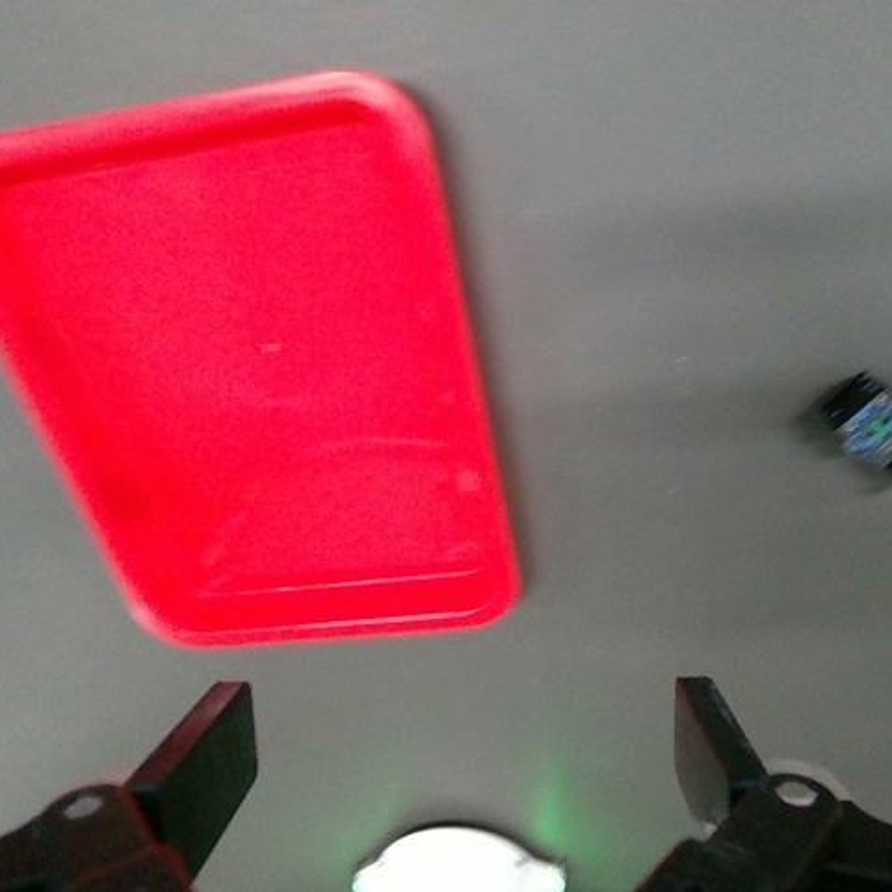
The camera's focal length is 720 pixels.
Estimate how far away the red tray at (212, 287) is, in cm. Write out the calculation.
Real span ≈ 33.3 cm
Edge pixels: (165, 105), (269, 639)
Span in pixels = sqrt((269 - 165)^2 + (639 - 105)^2) = 544 px
Distance = focal length * real span / span in pixels = 720 * 33.3 / 544 = 44.1 cm
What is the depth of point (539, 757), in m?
0.57
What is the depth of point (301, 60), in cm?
34.9
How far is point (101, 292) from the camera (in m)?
0.41
